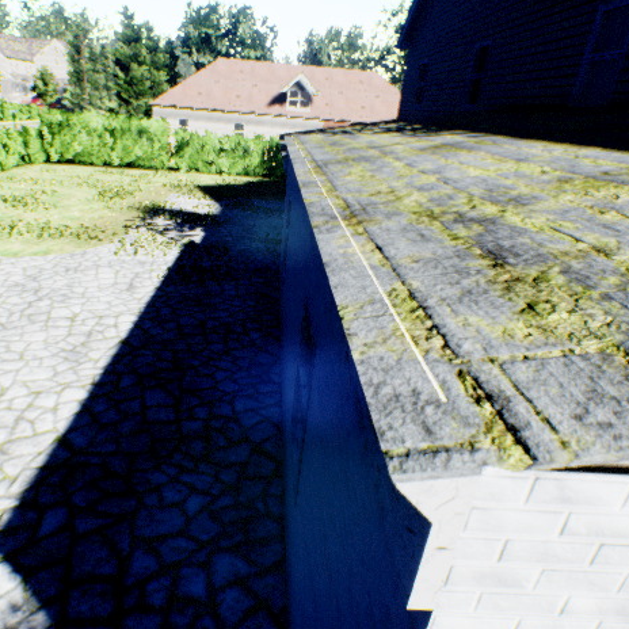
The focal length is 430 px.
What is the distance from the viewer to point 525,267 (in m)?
1.62

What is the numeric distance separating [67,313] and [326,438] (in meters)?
7.63

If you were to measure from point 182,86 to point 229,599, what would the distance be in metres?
42.0

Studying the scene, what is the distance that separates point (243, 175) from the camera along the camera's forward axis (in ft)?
87.2

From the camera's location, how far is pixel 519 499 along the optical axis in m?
0.85

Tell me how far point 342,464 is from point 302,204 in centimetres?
297

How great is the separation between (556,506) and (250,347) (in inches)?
285

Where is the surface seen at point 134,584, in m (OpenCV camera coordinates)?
(-1.64, 2.44, 3.92)

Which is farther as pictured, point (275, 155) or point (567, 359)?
point (275, 155)

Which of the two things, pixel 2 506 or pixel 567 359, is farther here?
pixel 2 506

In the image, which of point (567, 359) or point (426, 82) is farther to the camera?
point (426, 82)

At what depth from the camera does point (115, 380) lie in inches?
257

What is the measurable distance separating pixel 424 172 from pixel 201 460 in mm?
4142

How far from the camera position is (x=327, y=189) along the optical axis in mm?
3367

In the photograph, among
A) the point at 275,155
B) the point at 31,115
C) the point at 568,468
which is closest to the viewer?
the point at 568,468

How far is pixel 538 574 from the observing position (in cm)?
94

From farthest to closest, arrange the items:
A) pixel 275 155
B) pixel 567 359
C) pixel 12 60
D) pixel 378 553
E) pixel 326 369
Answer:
pixel 12 60
pixel 275 155
pixel 326 369
pixel 378 553
pixel 567 359

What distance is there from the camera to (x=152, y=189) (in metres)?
19.8

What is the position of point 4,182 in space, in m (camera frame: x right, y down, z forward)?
(-14.02, -5.98, 18.29)

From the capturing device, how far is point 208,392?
21.5 ft

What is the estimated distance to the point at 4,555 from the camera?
3960 mm

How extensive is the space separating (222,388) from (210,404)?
0.44 m

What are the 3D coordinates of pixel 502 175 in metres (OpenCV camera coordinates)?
(1.32, -0.99, 3.15)
